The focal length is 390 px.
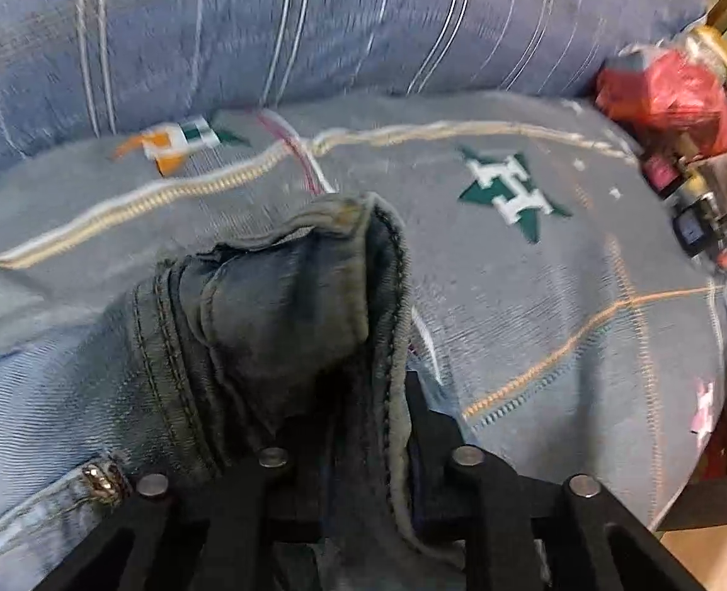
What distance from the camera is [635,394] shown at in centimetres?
24.2

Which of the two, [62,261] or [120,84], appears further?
[120,84]

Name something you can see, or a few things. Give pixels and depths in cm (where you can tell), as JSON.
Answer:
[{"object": "jeans", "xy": [266, 330]}, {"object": "bed", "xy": [587, 304], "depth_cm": 25.9}]

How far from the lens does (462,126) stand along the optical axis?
12.91 inches

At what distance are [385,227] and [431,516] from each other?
67 millimetres

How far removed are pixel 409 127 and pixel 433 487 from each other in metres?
0.297

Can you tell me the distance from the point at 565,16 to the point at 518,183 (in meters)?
0.308

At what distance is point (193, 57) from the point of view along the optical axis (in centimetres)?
22.7

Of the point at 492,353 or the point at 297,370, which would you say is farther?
the point at 492,353

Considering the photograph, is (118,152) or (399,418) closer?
(399,418)

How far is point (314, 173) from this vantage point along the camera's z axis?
248 mm

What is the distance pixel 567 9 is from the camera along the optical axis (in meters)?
0.350

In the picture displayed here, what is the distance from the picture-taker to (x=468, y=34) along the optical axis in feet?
1.055

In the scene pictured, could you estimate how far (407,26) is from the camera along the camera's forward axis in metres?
0.288

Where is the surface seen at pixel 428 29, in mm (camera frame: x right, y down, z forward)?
(62, -250, 299)

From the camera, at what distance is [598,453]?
8.24 inches

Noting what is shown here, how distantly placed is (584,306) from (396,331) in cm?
23.0

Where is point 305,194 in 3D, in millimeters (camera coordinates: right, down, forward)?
(-37, -64, 237)
